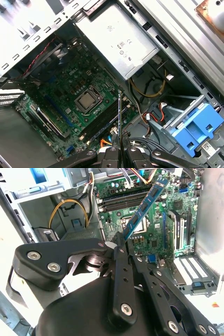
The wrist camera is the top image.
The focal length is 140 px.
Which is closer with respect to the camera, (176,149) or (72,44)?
(176,149)

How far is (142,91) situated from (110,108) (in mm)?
102

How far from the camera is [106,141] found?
33.9 cm

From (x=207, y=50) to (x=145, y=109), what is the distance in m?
0.206

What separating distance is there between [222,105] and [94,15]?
0.866 ft

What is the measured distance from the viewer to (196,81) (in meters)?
0.232

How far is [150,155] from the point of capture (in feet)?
0.320

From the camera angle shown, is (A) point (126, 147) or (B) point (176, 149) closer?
(A) point (126, 147)

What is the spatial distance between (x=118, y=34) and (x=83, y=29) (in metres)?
0.060

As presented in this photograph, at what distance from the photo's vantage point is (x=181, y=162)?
86mm

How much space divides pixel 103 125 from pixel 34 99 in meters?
0.178

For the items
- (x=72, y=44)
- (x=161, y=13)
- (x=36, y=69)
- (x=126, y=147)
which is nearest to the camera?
(x=126, y=147)

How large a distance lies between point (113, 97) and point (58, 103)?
148 millimetres

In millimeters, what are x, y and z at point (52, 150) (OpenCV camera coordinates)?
(-159, 172, 366)

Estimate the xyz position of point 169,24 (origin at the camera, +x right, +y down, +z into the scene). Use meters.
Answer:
(0.094, -0.100, 0.223)

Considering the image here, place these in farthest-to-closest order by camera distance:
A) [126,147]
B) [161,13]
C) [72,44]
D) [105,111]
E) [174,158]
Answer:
[105,111], [72,44], [161,13], [126,147], [174,158]

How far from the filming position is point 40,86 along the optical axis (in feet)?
1.223

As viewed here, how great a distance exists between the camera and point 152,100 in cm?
38.9

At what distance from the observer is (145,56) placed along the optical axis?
0.238m

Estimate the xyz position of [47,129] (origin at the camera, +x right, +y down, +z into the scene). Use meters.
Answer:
(-0.166, 0.114, 0.359)

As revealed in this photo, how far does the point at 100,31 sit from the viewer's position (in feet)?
0.778

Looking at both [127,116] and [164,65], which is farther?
[127,116]

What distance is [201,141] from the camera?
223 mm
